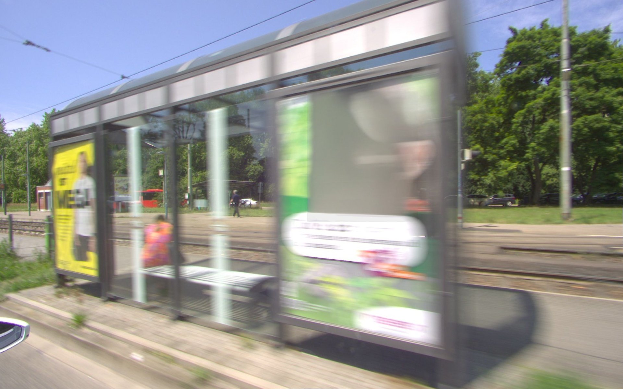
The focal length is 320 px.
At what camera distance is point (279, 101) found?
8.45ft

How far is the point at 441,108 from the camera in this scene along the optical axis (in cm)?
199

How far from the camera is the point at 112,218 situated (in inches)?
162

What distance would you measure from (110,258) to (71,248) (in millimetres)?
841

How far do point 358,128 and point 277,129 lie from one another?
673mm

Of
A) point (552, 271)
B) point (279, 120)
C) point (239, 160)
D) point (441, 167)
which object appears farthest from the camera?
point (239, 160)

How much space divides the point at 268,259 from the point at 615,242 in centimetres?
982

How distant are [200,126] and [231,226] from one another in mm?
11354

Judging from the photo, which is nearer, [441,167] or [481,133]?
[441,167]

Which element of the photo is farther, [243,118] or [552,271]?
[552,271]

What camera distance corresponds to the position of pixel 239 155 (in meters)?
60.9

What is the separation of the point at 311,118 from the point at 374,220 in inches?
36.0

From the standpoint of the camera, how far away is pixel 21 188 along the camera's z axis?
255ft

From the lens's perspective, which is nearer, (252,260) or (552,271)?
(552,271)

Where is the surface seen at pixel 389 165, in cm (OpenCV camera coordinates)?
(53, -23, 219)

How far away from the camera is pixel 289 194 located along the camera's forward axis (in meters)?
2.61

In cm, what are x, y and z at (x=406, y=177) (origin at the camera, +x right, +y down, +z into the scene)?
(63, -15, 213)

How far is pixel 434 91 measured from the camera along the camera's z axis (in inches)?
79.6

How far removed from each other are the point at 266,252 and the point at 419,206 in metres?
7.22

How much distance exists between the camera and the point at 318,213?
2454mm

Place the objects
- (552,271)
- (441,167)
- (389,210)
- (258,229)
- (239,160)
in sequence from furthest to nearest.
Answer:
(239,160), (258,229), (552,271), (389,210), (441,167)

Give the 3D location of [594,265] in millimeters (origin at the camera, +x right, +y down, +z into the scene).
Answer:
(5493, 1227, 6192)

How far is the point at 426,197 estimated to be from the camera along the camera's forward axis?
205 cm
